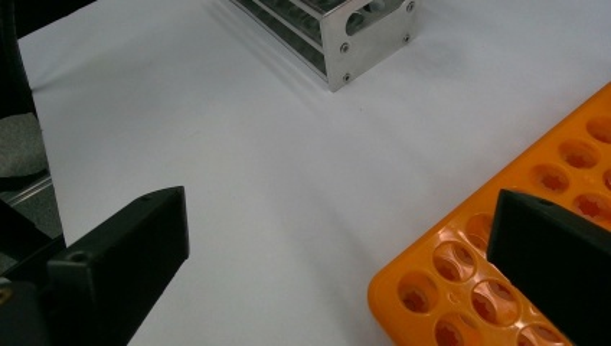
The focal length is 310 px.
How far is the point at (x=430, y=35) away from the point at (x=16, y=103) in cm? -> Just about 145.2 centimeters.
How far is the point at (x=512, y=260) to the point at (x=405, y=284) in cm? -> Looks like 7.2 centimeters.
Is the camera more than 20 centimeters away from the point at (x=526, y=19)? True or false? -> true
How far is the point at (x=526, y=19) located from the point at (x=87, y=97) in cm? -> 44.5 centimeters
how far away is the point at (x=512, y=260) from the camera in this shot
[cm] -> 8.0 centimeters, roughly.
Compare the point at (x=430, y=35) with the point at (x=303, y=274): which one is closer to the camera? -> The point at (x=303, y=274), I think.
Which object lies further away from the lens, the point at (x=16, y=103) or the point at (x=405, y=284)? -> The point at (x=16, y=103), I'd say.
